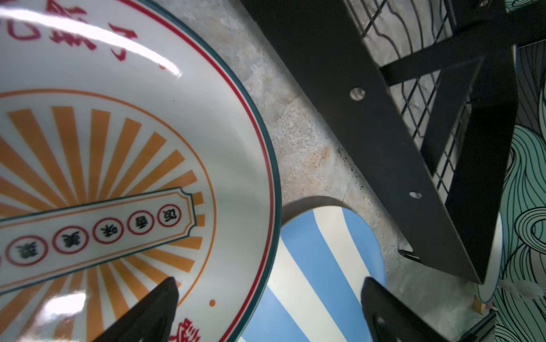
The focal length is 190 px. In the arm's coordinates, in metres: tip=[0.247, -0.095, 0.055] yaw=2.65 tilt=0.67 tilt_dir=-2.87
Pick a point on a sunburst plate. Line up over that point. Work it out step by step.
Sunburst plate: pixel (124, 154)
Going straight down, the gripper lands at: (238, 256)
Error right in the picture ~ -0.061 m
Error up in the picture ~ 0.061 m
Picture right, in the arm's axes = (cos(yaw), sin(yaw)) = (cos(2.65), sin(2.65)) = (-0.882, 0.472)
Picture up, in the arm's axes = (-sin(yaw), cos(yaw)) = (-0.472, -0.882)
Move = error right * picture right + error up * picture up = -0.061 * (-0.882, 0.472) + 0.061 * (-0.472, -0.882) = (0.025, -0.083) m
New position = tip + move = (0.247, -0.095) + (0.025, -0.083) = (0.272, -0.178) m
Length of the move = sqrt(0.025**2 + (-0.083)**2) = 0.087 m
Lined up before moving (within 0.02 m)? 0.087 >= 0.02, so no
